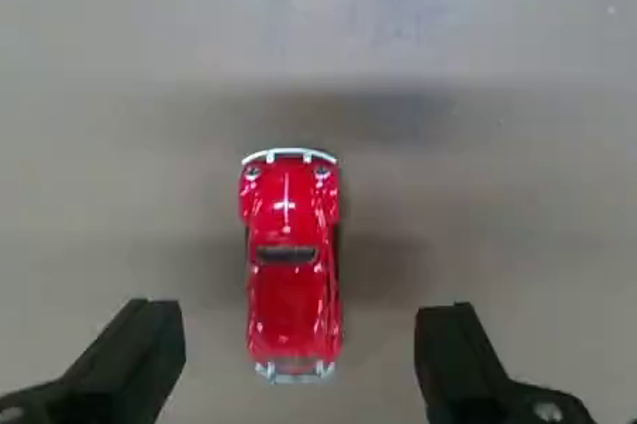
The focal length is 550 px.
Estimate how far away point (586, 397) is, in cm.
27.9
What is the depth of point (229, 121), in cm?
25.8
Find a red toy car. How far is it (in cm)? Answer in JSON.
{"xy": [292, 266], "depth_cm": 23.7}
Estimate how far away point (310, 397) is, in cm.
28.3
